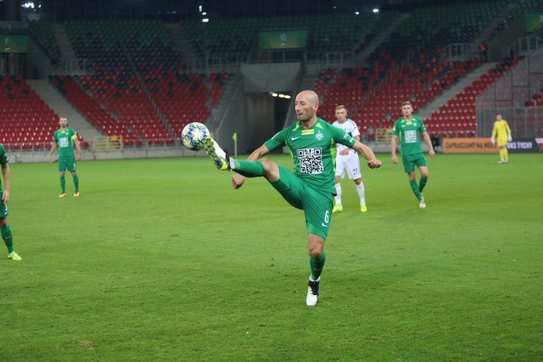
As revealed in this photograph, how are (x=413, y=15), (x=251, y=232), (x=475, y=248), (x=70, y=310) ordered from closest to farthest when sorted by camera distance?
1. (x=70, y=310)
2. (x=475, y=248)
3. (x=251, y=232)
4. (x=413, y=15)

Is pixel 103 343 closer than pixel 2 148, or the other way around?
pixel 103 343

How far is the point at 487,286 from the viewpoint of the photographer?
843cm

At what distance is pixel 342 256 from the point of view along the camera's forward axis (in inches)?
423

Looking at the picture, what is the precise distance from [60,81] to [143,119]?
707cm

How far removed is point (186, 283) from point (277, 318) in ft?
6.63

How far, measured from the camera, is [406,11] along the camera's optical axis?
197 ft

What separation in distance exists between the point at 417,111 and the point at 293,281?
4260cm

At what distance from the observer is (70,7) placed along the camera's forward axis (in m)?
62.2

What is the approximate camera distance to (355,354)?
6.04 meters

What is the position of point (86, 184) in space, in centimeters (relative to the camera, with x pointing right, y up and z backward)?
(-631, -12, -2641)

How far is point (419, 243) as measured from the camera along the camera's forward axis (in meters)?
11.8

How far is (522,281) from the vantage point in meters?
8.69

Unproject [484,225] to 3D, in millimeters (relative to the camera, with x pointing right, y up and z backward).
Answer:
(3785, -786, -13805)

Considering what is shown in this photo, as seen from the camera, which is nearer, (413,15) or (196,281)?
(196,281)

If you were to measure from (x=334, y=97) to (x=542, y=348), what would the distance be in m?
47.3

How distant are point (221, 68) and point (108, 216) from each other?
135 feet

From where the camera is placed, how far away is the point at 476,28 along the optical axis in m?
54.4

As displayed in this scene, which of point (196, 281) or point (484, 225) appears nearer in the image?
point (196, 281)

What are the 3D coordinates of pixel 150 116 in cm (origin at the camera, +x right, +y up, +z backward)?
(-830, 443, -5322)

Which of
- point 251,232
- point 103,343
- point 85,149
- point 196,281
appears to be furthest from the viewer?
point 85,149

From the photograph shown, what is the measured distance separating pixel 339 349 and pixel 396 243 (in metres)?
5.80

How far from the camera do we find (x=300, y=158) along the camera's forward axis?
8.13 m
